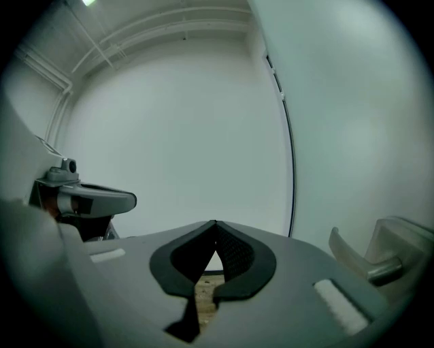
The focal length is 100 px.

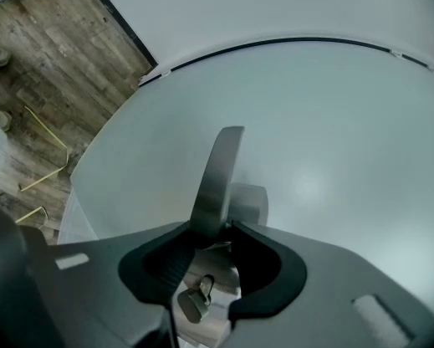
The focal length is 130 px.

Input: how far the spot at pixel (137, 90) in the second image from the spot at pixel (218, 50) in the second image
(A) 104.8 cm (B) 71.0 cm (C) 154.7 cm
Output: B
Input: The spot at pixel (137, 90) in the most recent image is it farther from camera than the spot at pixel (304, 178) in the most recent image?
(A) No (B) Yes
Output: B
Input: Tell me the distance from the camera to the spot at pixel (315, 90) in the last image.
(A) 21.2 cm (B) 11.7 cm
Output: A
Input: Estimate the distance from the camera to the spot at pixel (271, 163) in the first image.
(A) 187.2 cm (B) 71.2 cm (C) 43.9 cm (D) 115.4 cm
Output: B
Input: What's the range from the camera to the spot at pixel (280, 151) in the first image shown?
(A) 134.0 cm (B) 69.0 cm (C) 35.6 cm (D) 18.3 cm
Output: B
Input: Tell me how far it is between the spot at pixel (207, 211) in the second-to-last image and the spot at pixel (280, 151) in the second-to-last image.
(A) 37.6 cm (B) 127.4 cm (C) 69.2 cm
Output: C
